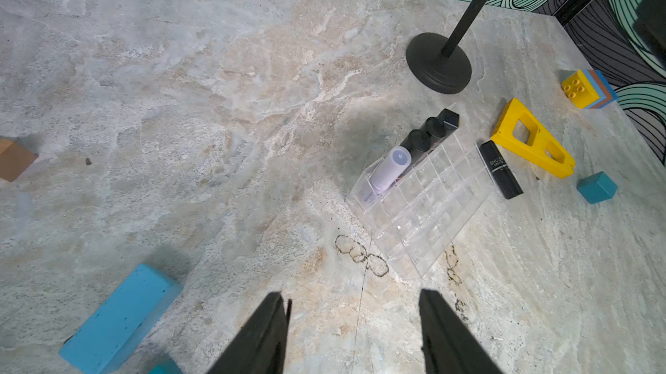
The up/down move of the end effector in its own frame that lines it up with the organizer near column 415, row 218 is 0.096 meters down.
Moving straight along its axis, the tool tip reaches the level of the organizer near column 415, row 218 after 0.164 meters.
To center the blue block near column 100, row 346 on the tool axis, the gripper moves 0.158 meters left and 0.082 meters down.
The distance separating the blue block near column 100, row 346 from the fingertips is 0.181 meters.
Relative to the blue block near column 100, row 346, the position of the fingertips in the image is higher.
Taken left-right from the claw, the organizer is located 0.069 meters right.
